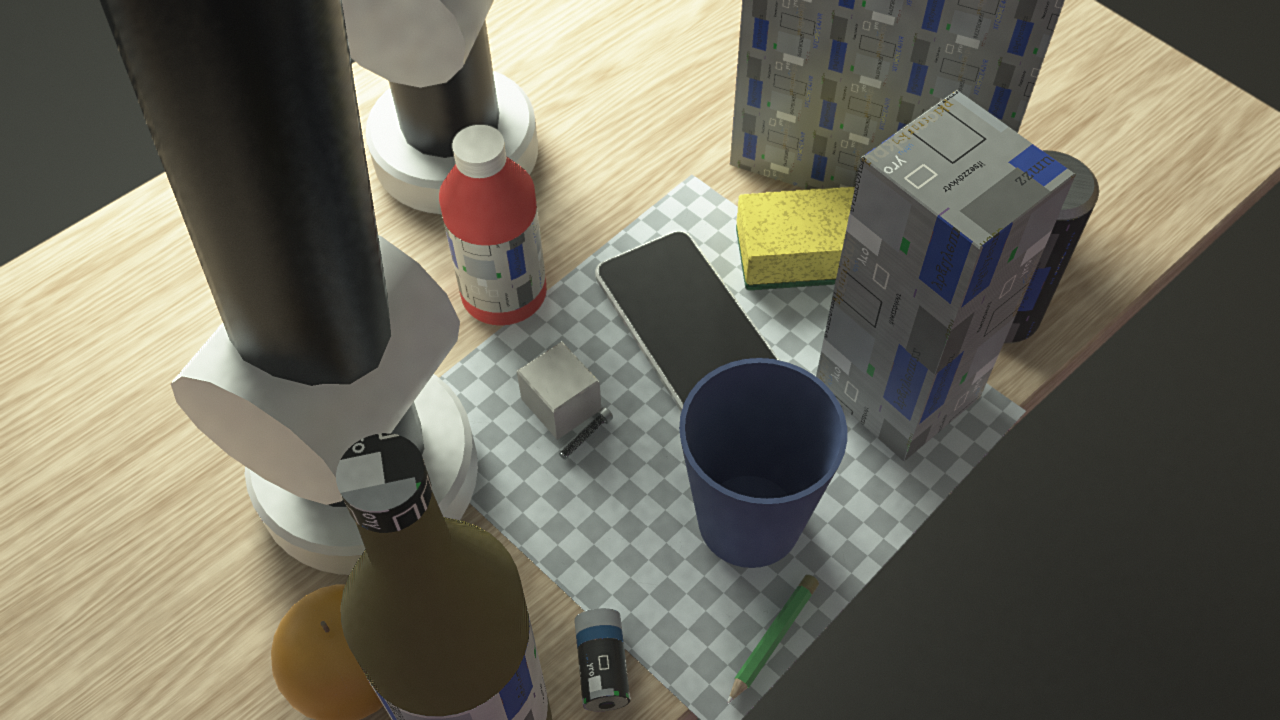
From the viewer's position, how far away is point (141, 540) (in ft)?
2.41

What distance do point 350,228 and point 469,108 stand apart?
1.093 ft

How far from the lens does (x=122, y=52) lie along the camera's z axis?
42.2cm

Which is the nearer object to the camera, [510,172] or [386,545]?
[386,545]

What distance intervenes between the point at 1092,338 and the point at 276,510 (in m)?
0.53

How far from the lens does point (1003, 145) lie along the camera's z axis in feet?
2.02

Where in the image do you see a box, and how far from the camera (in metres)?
(935,268), 0.615 metres

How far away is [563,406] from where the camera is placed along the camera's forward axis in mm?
741

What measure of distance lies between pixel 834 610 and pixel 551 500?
180mm

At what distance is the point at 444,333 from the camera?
0.65 m

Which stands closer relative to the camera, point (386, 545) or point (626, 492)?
point (386, 545)

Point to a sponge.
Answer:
(792, 237)

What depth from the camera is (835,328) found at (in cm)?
72.8

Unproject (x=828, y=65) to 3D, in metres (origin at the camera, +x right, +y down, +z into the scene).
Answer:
(0.120, -0.187, 0.778)

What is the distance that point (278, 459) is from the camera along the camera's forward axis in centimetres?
62.4

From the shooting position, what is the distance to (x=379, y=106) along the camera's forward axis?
2.885ft

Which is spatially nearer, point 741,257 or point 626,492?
point 626,492

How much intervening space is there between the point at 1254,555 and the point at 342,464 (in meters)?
1.36

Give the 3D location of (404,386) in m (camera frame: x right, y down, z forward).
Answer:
(-0.121, 0.014, 0.631)
